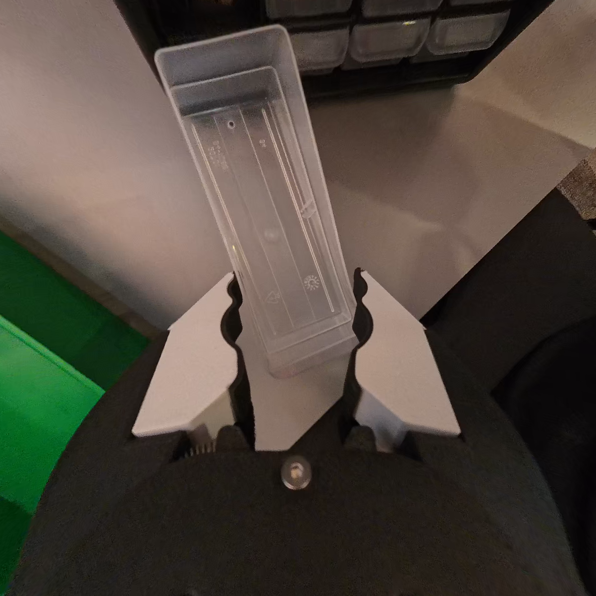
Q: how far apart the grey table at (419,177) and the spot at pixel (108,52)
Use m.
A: 0.285m
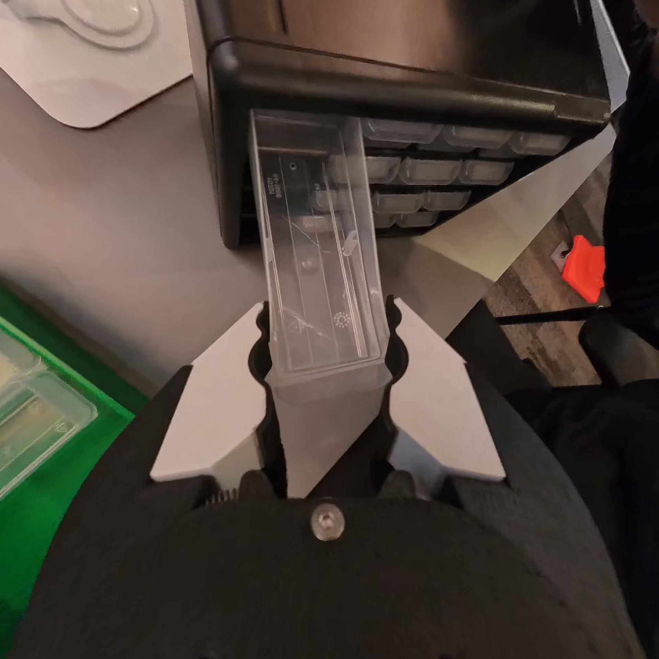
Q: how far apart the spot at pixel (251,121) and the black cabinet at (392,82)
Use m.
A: 0.071m
